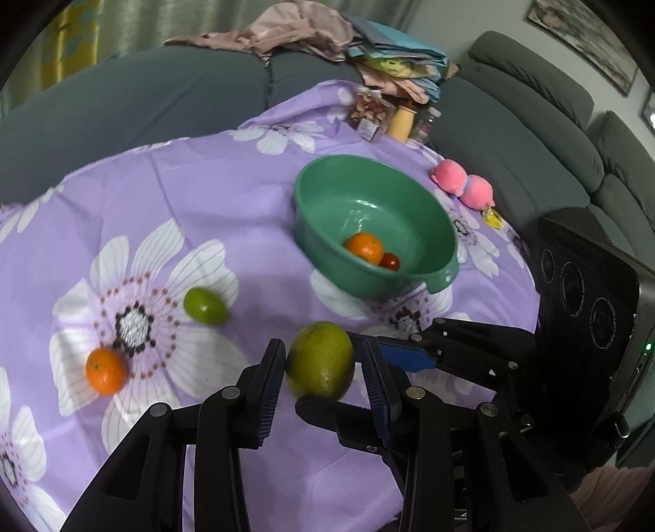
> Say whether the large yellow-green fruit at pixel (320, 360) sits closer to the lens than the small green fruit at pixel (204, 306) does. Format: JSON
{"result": true}
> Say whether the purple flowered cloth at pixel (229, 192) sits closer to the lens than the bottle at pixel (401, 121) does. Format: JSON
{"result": true}
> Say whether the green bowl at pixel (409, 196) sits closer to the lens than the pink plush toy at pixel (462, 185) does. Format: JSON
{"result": true}
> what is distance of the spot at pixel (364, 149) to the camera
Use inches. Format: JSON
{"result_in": 18.5}
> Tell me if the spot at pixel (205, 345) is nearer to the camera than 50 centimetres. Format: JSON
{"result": true}
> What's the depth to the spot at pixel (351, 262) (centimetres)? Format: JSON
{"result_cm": 21.9}
